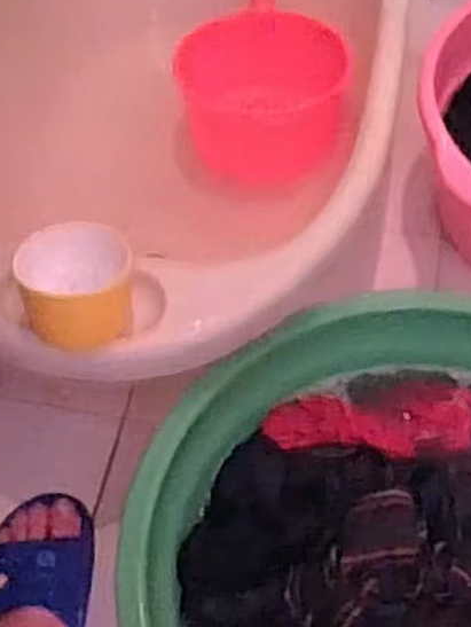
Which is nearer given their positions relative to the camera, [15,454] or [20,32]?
[15,454]

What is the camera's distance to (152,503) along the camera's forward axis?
69.6 cm

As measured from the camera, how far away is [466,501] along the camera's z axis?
748mm

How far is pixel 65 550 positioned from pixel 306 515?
0.230 m

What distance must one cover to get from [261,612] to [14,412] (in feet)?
1.282

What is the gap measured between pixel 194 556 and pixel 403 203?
533mm

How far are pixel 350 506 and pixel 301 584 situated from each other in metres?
0.076

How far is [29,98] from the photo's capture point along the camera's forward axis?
110.2 cm

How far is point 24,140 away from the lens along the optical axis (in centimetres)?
110.9

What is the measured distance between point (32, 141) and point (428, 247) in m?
0.499

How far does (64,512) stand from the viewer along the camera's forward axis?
2.724 feet

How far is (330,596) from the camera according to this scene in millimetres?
698

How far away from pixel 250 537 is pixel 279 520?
0.027 meters

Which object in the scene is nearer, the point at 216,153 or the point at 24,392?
the point at 24,392

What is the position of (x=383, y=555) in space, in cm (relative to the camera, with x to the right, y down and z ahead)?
(11.6, 18.9, 68.7)

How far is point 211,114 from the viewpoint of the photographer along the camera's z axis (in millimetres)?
1079

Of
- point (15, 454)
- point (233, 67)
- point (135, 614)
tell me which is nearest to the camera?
point (135, 614)

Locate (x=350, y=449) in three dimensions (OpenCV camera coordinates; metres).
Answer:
(0.101, 0.121, 0.782)

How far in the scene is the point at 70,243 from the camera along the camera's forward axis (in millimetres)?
708

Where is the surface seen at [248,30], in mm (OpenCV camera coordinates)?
(15, -332, 1062)

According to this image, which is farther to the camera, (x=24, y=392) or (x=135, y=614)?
(x=24, y=392)

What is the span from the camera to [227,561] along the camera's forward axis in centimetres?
72.0

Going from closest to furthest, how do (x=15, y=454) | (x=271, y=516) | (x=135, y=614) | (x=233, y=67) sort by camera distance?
(x=135, y=614)
(x=271, y=516)
(x=15, y=454)
(x=233, y=67)
